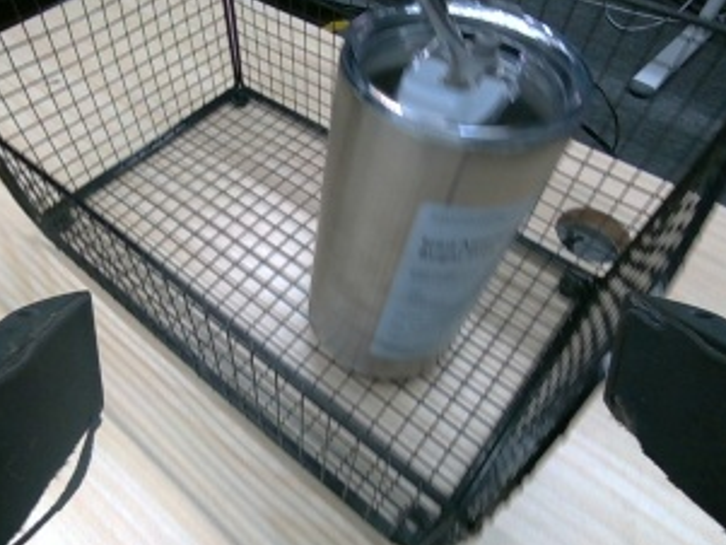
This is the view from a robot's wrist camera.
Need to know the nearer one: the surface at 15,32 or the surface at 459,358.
the surface at 459,358

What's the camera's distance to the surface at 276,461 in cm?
27.1 centimeters

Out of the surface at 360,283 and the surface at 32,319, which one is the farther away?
the surface at 360,283

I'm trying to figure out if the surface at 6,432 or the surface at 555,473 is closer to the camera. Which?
the surface at 6,432

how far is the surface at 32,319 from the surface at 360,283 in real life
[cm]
17.5 centimeters

